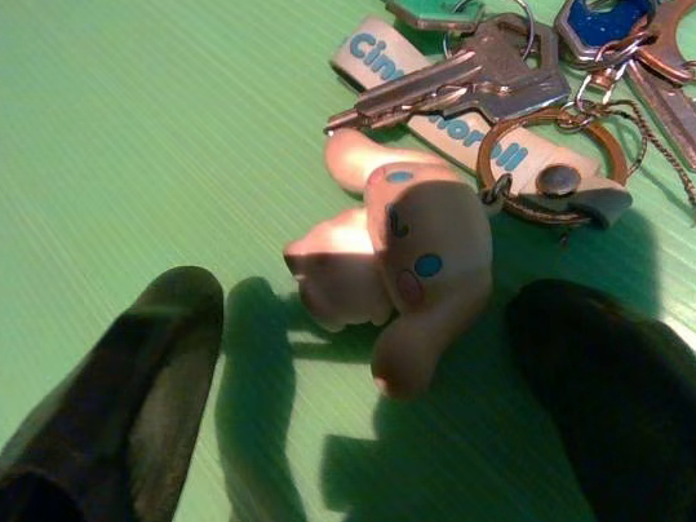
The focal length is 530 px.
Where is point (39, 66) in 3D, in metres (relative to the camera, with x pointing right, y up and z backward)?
(-0.103, 0.065, -0.171)

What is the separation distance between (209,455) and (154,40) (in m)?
0.120

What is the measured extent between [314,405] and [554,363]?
0.047 meters

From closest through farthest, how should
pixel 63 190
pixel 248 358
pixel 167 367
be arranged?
pixel 167 367 < pixel 248 358 < pixel 63 190

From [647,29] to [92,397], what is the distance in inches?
4.62

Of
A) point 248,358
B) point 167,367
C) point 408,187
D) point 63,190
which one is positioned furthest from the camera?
point 63,190

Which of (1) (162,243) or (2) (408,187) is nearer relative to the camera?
(2) (408,187)

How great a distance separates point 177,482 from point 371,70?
92 mm

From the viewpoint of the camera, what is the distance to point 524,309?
0.096 m

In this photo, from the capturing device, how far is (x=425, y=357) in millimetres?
86

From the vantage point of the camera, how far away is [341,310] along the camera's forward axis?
0.324ft

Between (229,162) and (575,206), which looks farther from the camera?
(229,162)

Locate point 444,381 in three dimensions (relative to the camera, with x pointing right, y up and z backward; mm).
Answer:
(18, -23, -102)

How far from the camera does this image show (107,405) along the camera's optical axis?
0.062m

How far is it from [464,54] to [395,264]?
0.171ft

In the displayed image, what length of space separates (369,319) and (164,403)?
4.2 centimetres

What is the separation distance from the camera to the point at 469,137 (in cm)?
11.1

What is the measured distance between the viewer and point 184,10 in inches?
6.08

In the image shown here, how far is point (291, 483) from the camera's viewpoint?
0.106 meters

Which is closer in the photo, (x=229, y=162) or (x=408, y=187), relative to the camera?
(x=408, y=187)

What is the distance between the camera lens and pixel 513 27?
11.2cm

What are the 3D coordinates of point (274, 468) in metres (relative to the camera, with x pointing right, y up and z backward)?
(-0.015, -0.042, -0.107)

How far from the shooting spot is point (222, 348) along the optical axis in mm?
118
